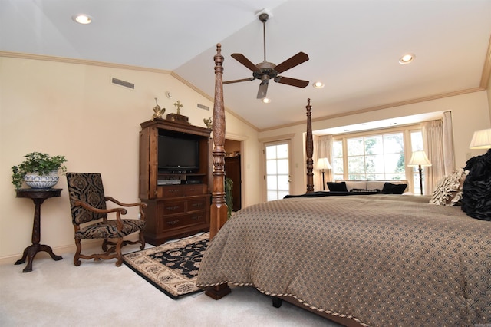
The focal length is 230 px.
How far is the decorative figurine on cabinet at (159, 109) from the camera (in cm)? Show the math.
Endpoints: (156, 97), (153, 118)
Physical span ≈ 35.0 cm
Apparent span = √((156 − 153)² + (118 − 97)²) = 21 px
Distance from the camera = focal length × physical span ÷ apparent span = 230 × 35.0 ÷ 21 = 383.3 cm
